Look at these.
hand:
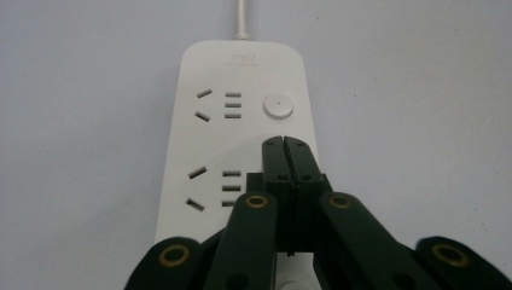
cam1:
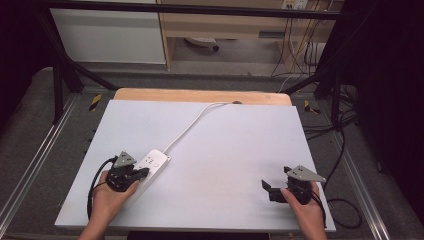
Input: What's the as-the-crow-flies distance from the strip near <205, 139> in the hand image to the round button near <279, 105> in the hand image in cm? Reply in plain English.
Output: The distance separating the strip near <205, 139> in the hand image and the round button near <279, 105> in the hand image is roughly 4 cm.
